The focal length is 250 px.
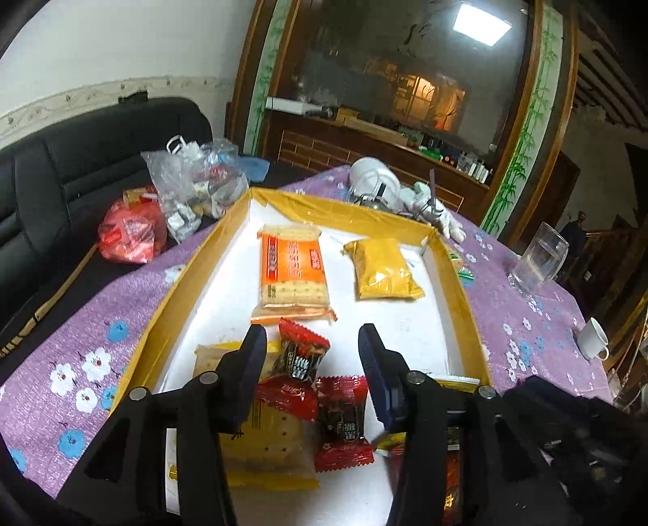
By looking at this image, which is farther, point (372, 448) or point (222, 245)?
point (222, 245)

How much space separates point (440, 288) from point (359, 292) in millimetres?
96

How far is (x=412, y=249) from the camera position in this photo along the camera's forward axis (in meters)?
0.292

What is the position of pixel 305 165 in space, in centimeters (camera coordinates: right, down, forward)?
(-2.7, -51.7, 122.9)

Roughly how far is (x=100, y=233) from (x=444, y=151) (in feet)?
4.975

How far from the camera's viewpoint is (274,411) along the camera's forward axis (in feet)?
0.406

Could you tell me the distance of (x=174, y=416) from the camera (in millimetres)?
61

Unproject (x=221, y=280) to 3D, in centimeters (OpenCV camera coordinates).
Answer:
(-7.9, 1.4, 21.0)

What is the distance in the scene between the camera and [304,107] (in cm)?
105.5

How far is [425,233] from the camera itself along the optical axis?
277 millimetres

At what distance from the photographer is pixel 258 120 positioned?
4.421ft

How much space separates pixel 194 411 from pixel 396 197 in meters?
0.439

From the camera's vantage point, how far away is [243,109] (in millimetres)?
1288

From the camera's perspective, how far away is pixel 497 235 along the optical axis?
45.14 inches

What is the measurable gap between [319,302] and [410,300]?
10.0cm

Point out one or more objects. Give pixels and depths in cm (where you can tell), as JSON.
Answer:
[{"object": "white cup", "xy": [594, 338]}, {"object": "red candy", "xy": [302, 354]}, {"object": "yellow packet", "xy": [383, 270], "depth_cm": 22.8}, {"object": "pale biscuit pack", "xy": [267, 440], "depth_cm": 11.1}, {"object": "orange cracker pack", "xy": [292, 274], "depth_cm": 21.1}, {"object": "yellow-walled box", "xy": [194, 279], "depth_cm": 17.9}]

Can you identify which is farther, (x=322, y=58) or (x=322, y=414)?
(x=322, y=58)

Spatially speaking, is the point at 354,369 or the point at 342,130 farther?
the point at 342,130
